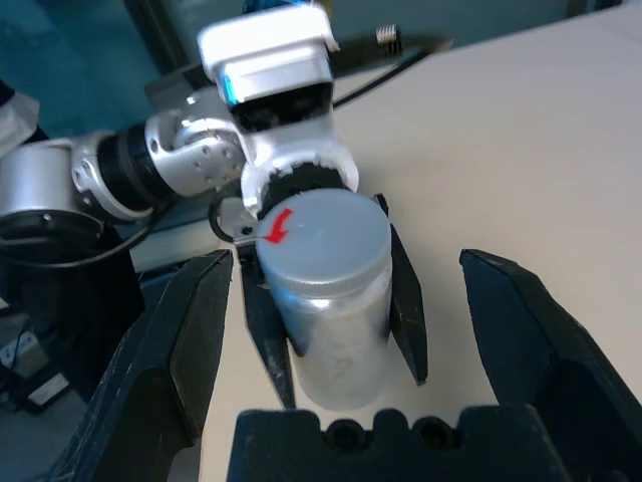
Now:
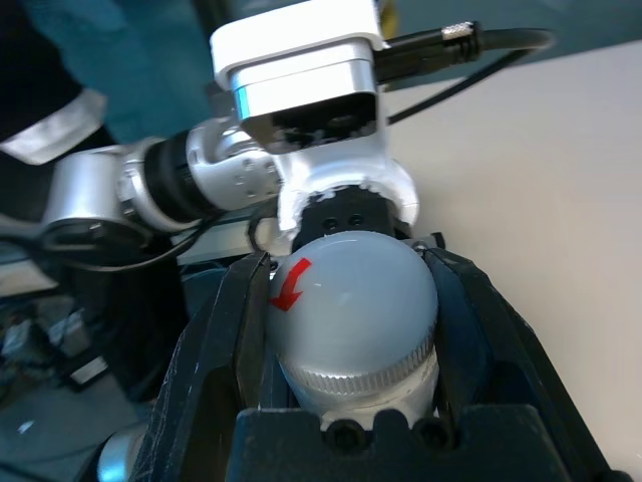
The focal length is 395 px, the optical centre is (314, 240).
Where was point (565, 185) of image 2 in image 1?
[486, 154]
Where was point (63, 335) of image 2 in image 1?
[16, 356]
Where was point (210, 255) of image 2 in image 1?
[165, 260]
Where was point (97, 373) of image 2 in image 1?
[58, 391]
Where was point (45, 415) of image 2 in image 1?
[1, 443]
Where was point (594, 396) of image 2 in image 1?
hidden
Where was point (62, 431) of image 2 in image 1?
[23, 457]
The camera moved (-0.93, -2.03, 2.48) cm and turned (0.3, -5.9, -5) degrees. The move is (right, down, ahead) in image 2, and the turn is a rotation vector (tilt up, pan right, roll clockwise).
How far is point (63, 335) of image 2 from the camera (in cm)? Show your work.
In image 1: (16, 356)
Lens distortion: small
Without the rotation = (16, 356) rotated by (-0.3, 5.9, 5) degrees = (67, 327)
Disparity in y = 327 - 335 = -8 px, too small to triangulate
Depth by eye ≈ 126.8 cm
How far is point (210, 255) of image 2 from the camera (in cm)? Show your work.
In image 1: (165, 260)
Lens distortion: small
Without the rotation = (165, 260) rotated by (-0.3, 5.9, 5) degrees = (209, 250)
Disparity in y = 250 - 255 = -5 px, too small to triangulate
Depth by eye ≈ 153.2 cm
